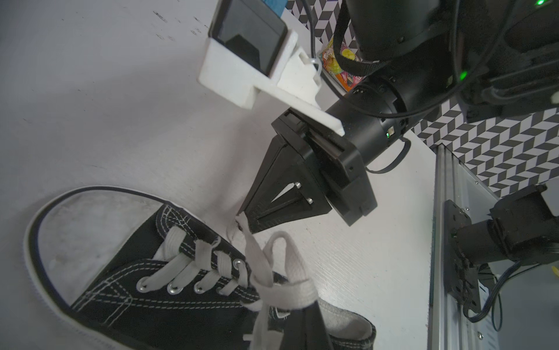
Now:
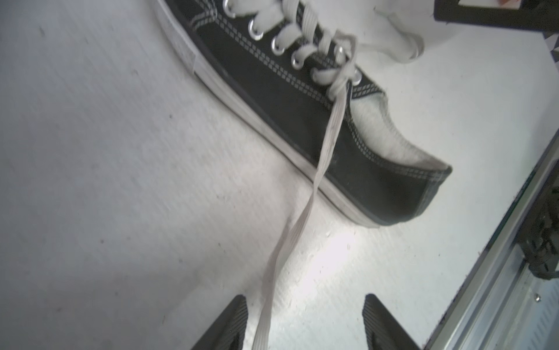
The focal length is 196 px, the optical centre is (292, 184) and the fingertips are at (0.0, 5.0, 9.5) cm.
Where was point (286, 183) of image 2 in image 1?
out of view
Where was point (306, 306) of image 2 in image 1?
out of view
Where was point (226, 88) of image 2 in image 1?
out of view
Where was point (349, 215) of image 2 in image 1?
out of view
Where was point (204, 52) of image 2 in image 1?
[124, 341]
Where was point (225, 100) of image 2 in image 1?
out of view
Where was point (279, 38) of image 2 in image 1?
[201, 283]
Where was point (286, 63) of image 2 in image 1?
[212, 296]
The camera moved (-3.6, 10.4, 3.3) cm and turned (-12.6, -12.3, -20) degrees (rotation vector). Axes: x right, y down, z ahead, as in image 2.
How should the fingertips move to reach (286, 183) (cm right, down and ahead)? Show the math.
In image 1: out of view, so can't triangulate
Depth by eye ≈ 15.9 cm
Right of the camera = (x − centre x) × depth ÷ focal length = (286 − 292) × 15.9 ÷ 196 = -0.5 cm
Down from the camera = (y − centre y) × depth ÷ focal length = (183 − 184) × 15.9 ÷ 196 = -0.1 cm
From the fingertips = (right, down, depth) − fingertips = (-0.5, -0.1, 15.9) − (0.0, 5.0, 9.5) = (-0.5, -5.1, 6.4) cm
Is that point where the fingertips would close? no
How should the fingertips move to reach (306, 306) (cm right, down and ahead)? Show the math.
In image 1: out of view, so can't triangulate
Depth by eye ≈ 15.6 cm
Right of the camera ≈ 1.1 cm
Down from the camera ≈ 9.0 cm
From the fingertips = (right, down, depth) − fingertips = (1.1, 9.0, 15.6) − (0.0, 5.0, 9.5) = (1.1, 4.0, 6.1) cm
Is that point where the fingertips would close? no
